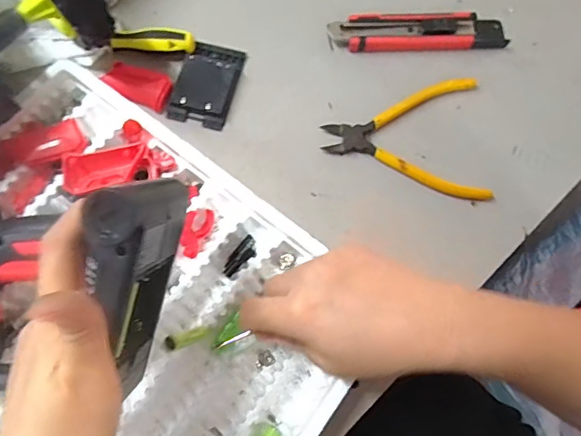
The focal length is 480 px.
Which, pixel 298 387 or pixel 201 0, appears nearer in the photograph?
pixel 298 387

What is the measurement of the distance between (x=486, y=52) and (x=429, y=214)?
0.175 meters

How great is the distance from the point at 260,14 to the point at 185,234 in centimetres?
23.9

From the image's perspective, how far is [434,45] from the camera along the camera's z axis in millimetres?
449

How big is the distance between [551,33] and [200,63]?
13.31 inches

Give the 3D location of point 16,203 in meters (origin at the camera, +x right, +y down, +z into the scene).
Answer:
(-0.221, -0.011, 0.383)

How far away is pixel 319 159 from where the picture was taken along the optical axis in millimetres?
422

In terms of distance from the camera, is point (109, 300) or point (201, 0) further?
point (201, 0)

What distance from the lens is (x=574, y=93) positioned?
0.456 meters

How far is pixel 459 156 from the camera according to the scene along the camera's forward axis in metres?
0.430

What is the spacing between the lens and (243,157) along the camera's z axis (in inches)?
16.69

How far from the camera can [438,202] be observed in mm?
414

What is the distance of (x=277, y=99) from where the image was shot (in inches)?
17.32

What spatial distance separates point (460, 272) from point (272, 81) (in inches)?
9.46

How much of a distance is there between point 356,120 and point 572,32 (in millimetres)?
240

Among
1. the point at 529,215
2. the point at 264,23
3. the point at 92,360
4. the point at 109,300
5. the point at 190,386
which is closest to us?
the point at 92,360

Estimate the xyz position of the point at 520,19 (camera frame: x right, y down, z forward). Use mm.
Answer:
(226, -196, 466)

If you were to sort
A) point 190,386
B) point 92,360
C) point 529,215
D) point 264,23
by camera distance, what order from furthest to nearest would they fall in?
point 264,23 → point 529,215 → point 190,386 → point 92,360

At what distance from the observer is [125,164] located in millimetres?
367

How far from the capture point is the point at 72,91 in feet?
1.364

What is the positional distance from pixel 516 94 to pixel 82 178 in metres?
0.395

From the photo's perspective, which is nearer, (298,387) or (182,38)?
(298,387)

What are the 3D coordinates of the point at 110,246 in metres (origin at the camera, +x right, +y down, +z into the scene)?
(-0.087, 0.014, 0.232)
